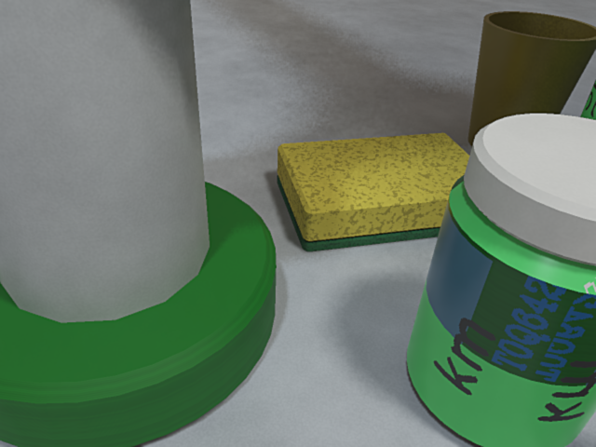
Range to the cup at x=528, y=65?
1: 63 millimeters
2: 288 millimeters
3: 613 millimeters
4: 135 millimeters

2

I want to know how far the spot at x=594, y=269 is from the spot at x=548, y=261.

10 millimeters

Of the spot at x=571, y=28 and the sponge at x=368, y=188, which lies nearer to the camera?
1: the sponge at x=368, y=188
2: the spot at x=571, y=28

1

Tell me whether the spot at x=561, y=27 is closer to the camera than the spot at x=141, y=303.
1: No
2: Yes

1

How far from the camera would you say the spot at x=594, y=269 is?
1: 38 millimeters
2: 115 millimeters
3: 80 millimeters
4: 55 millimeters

2

